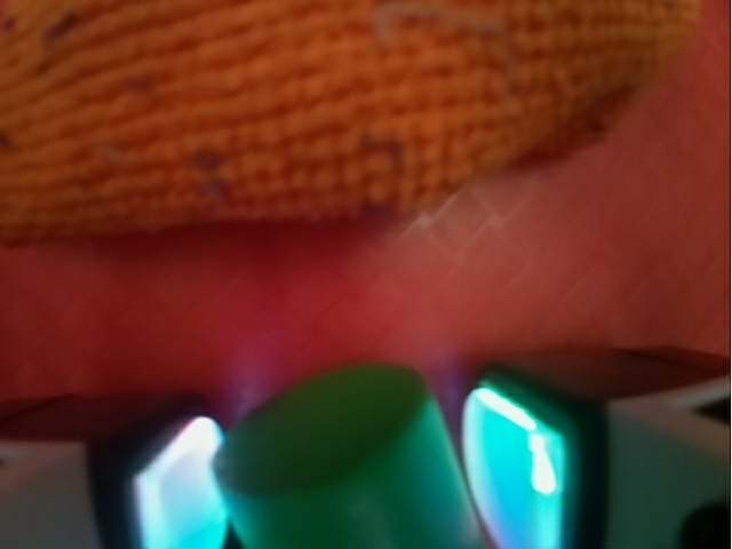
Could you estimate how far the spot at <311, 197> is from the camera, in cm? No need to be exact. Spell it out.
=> Three centimetres
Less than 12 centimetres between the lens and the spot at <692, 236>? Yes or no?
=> Yes
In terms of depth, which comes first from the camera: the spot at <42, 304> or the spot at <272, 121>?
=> The spot at <272, 121>
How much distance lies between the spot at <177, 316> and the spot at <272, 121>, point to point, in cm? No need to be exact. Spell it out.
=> Four centimetres
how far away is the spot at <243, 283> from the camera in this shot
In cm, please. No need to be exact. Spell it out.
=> Six centimetres
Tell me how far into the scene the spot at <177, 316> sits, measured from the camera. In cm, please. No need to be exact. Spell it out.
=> Six centimetres
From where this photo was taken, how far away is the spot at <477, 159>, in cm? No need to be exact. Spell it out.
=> Three centimetres
